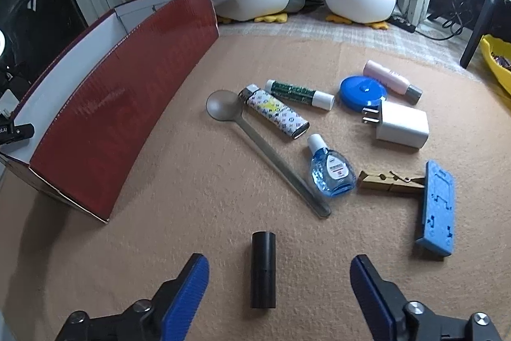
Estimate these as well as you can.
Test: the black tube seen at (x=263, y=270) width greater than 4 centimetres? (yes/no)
No

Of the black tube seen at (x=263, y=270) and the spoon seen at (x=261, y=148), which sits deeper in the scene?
The spoon

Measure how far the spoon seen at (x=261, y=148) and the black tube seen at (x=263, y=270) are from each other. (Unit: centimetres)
~10.5 centimetres

